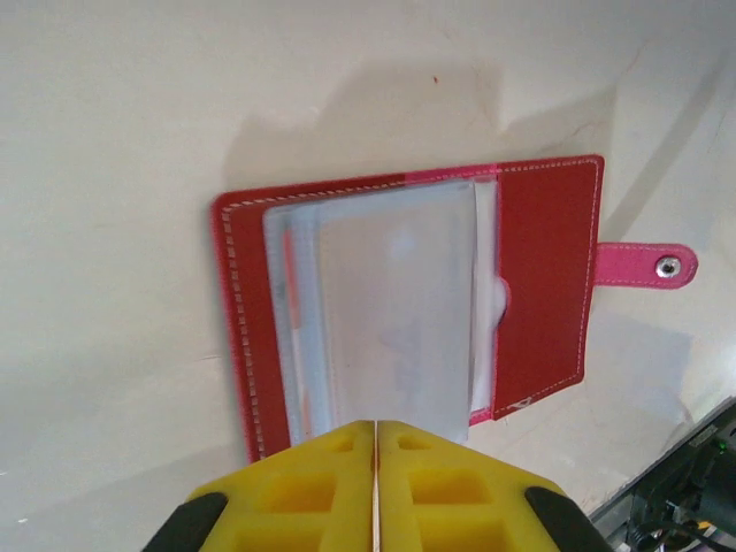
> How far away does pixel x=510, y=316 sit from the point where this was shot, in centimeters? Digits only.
17.6
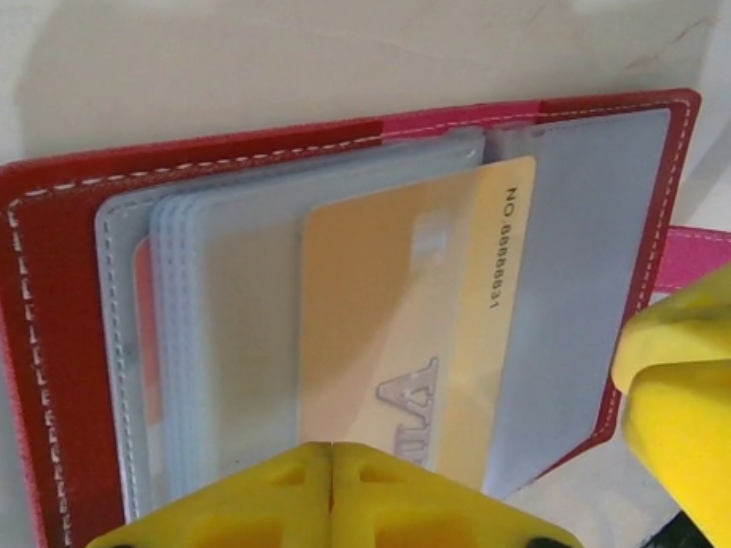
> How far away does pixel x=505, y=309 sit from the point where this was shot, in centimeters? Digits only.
13.1
